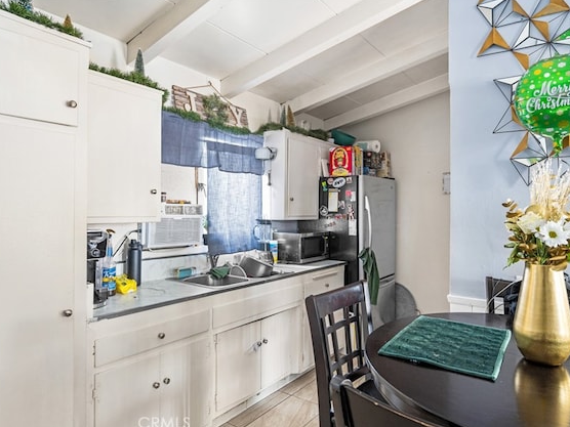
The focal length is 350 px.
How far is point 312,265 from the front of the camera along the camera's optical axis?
10.2 ft

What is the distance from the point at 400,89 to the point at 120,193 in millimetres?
3092

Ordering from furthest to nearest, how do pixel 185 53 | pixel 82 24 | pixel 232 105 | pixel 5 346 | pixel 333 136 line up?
pixel 333 136, pixel 232 105, pixel 185 53, pixel 82 24, pixel 5 346

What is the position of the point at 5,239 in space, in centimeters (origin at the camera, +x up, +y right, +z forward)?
(-10, -112, 146)

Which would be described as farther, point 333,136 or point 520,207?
point 333,136

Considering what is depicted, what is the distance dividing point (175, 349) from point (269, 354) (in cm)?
80

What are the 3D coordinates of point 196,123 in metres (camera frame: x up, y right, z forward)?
(0.69, -0.68, 2.74)

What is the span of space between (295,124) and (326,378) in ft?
9.49

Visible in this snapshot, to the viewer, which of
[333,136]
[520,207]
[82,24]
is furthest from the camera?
[333,136]

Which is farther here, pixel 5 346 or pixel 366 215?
pixel 366 215

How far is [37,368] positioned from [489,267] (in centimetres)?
225

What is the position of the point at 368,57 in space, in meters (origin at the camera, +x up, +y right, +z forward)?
(1.39, 0.75, 3.12)

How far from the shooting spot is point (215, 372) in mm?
2177

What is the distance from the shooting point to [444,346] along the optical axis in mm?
1226

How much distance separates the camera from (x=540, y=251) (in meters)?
1.10

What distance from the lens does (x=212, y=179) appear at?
9.51 ft

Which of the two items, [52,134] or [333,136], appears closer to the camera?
[52,134]

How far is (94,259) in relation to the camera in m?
1.94

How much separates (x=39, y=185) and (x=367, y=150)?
324 cm

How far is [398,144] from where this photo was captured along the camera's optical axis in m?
4.15

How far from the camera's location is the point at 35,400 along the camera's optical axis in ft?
5.02

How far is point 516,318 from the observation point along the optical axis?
1.13 m

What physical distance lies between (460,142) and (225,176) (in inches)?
71.6
